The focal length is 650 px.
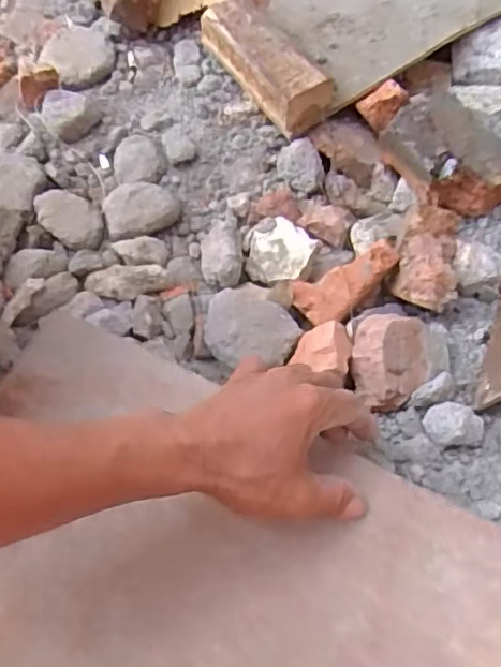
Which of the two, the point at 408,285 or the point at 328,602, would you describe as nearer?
the point at 328,602

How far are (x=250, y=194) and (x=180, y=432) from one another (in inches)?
13.21

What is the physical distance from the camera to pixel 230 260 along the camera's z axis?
1.806 feet

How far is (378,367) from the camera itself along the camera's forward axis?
18.84 inches

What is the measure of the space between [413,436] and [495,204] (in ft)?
0.79

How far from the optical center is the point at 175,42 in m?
0.71

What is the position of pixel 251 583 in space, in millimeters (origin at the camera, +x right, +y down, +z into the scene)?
(1, 153, 396)

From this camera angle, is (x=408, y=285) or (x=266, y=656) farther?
(x=408, y=285)

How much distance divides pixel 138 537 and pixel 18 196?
13.85 inches

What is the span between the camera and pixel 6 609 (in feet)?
1.33

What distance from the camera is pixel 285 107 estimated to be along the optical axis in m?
0.60

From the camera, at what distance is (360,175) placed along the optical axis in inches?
24.79

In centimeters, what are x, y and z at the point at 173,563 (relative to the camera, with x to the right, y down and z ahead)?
(-4.8, 14.4, 40.5)

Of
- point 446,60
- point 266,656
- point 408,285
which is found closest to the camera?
point 266,656

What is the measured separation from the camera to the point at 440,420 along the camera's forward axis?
0.47 meters

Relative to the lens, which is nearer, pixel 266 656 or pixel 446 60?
pixel 266 656

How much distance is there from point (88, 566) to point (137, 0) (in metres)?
0.56

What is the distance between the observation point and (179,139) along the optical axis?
64.3cm

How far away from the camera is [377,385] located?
0.48 m

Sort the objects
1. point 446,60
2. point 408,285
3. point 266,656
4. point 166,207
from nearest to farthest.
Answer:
point 266,656 < point 408,285 < point 166,207 < point 446,60

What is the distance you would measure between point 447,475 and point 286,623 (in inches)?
6.02

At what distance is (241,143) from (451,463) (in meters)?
0.37

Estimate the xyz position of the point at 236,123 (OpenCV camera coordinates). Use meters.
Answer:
(-0.014, -0.209, 0.653)
